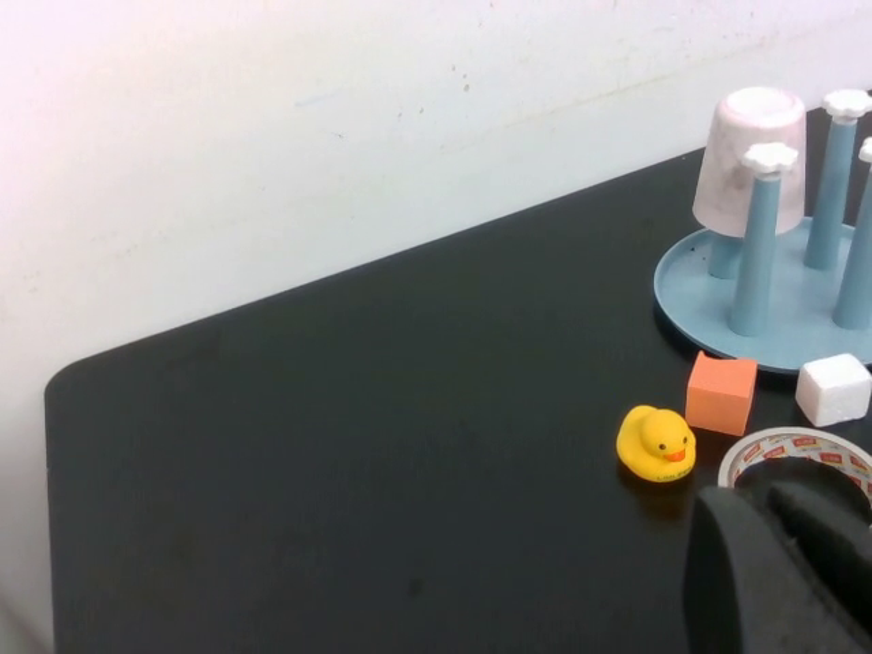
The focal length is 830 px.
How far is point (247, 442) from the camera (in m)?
0.572
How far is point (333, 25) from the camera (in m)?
0.616
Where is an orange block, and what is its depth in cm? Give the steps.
Pixel: (722, 384)
Edges: (713, 430), (726, 360)
Size in pixels = √((726 - 713)² + (430 - 360)²) = 71 px
Real size ≈ 4.6 cm
Distance from the camera = focal length · real size / size in pixels = 830 · 4.6 / 71 = 53.8 cm
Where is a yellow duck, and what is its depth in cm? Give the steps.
Pixel: (656, 439)
Edges: (617, 436), (696, 453)
Size in pixels = √((696 - 617)² + (453 - 436)²) = 81 px
Real size ≈ 4.7 cm
Distance from the camera = focal length · real size / size in pixels = 830 · 4.7 / 81 = 48.2 cm
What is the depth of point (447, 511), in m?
0.507
